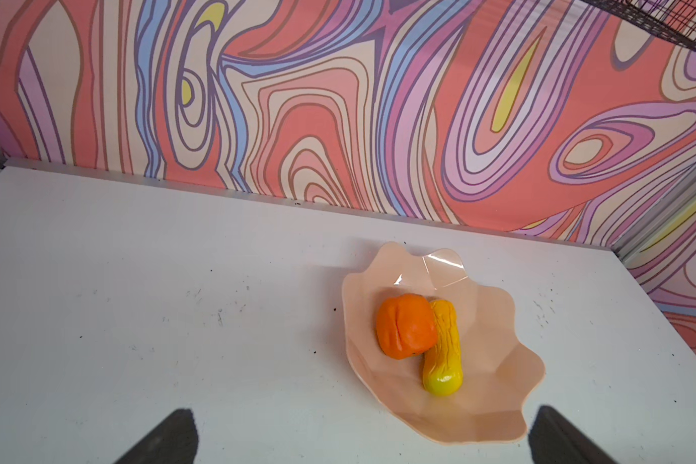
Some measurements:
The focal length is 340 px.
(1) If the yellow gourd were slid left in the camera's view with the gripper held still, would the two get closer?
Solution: yes
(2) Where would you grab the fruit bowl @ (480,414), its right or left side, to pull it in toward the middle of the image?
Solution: left
